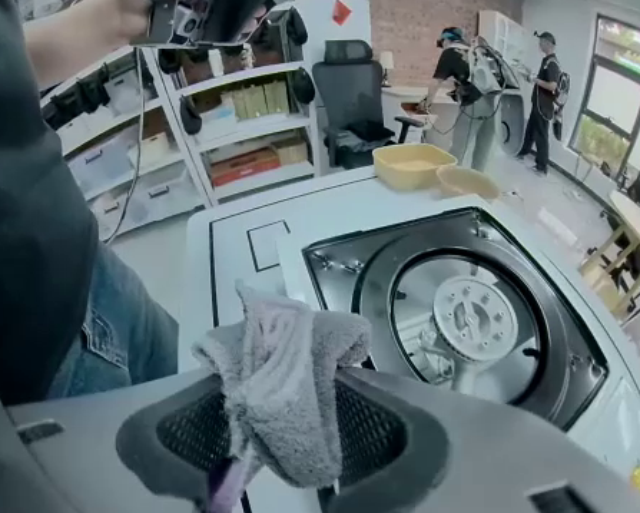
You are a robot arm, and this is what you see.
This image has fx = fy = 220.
Operator: What is the distance between the camera and pixel column 186, row 212 in centimetres? Round it.
Robot: About 181 centimetres.
Operator: Pixel column 445, row 225 and pixel column 138, row 262: which one is nearer to the camera?
Robot: Looks like pixel column 445, row 225.
Operator: Pixel column 395, row 115 vs pixel column 335, row 115: is the first one nearer the camera? Yes or no?
Robot: No
Operator: From the viewpoint of this shot, is pixel column 322, row 187 under 70 centimetres away? Yes or no?
Robot: Yes
Operator: Tell me the distance from the viewpoint to pixel column 175, row 133. Report lengths in centimetres. Round it.
Robot: Pixel column 175, row 133 sits about 126 centimetres away.
Operator: how far away is pixel column 445, row 225 from pixel column 322, row 187
Report lengths in centimetres. Round it.
Robot: 28 centimetres or so.
